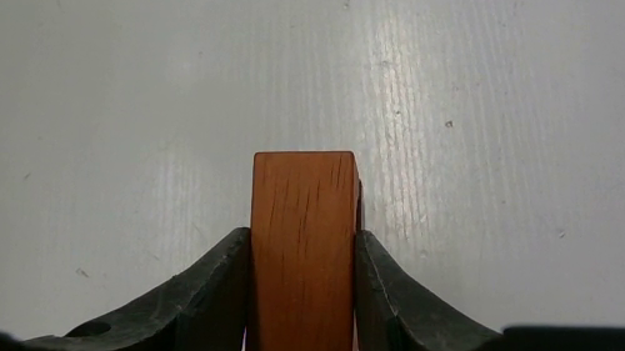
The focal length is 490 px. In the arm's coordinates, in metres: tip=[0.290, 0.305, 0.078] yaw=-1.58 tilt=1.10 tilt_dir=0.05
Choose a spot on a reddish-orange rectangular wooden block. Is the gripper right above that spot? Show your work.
Reddish-orange rectangular wooden block: pixel (305, 191)
Going straight down, the gripper lands at: (301, 241)
Gap right in the picture ≈ 0.002 m
Gap up in the picture ≈ 0.014 m
Picture right, in the arm's axes = (cos(yaw), sin(yaw)) = (cos(-1.58), sin(-1.58)) = (-0.009, -1.000)
Picture up, in the arm's axes = (-sin(yaw), cos(yaw)) = (1.000, -0.009)
Move = gap right × picture right + gap up × picture up = 0.002 × (-0.009, -1.000) + 0.014 × (1.000, -0.009) = (0.014, -0.002) m
Target = tip + move = (0.290, 0.305) + (0.014, -0.002) = (0.304, 0.303) m
Length of the move = √(0.014² + (-0.002)²) = 0.014 m
Lined up (within 0.02 m)? 0.014 < 0.02, so yes
